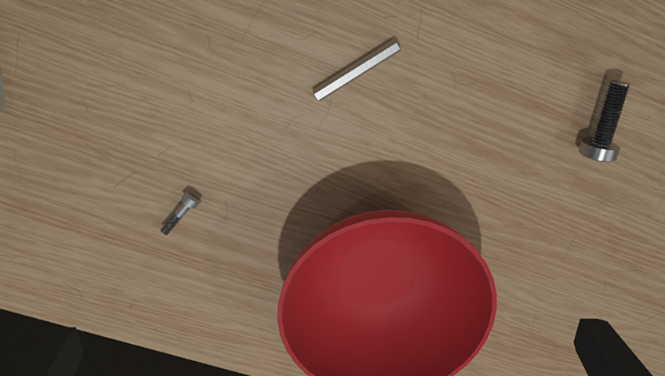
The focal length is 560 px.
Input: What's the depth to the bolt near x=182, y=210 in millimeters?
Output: 359 millimeters.
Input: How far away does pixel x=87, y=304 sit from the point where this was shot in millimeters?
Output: 395 millimeters.
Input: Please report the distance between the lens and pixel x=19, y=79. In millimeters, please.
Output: 329 millimeters.
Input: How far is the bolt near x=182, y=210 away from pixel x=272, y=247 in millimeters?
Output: 66 millimeters.
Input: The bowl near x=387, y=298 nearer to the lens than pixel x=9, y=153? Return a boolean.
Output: False
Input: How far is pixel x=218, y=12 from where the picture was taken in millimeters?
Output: 319 millimeters.
